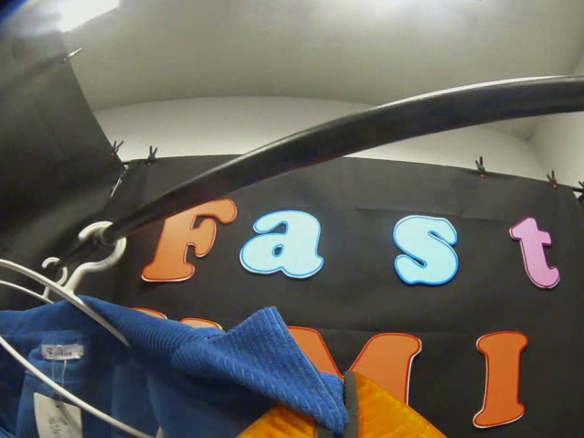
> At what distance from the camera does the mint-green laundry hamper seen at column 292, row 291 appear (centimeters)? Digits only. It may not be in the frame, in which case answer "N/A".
N/A
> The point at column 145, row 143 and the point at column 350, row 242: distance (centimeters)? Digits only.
156.2
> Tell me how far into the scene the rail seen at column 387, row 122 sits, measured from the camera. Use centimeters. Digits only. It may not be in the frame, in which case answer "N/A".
11.8
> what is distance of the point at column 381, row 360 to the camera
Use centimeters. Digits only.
59.3
